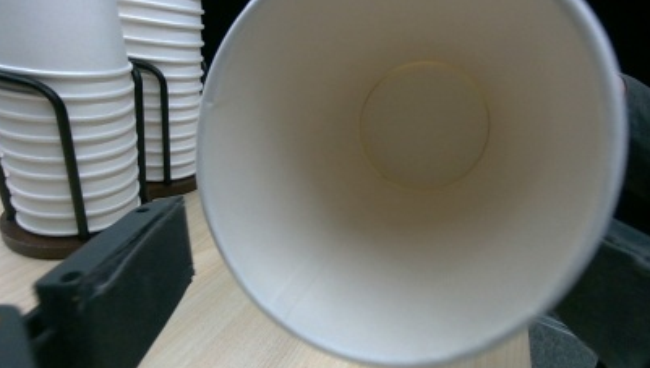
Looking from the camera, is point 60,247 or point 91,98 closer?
point 91,98

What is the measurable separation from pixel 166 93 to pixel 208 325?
191 millimetres

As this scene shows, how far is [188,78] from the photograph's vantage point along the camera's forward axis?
0.315 m

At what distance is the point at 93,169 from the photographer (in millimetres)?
241

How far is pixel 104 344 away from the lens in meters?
0.062

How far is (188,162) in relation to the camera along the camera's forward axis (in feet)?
1.153

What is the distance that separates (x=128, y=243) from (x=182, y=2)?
0.279 meters

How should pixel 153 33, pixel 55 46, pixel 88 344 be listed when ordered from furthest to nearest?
1. pixel 153 33
2. pixel 55 46
3. pixel 88 344

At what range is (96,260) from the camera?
0.065 metres

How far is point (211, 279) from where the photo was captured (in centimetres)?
25.7

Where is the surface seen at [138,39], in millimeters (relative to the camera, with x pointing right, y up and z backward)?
(-145, 113, -274)

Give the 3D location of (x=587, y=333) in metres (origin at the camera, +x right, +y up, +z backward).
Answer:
(0.052, -0.030, -0.069)

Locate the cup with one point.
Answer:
(423,188)

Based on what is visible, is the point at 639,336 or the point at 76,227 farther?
the point at 76,227

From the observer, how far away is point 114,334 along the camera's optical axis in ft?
0.210

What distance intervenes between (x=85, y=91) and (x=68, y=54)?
0.022 m

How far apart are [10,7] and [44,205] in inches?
4.78

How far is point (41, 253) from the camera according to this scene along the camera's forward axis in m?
0.246
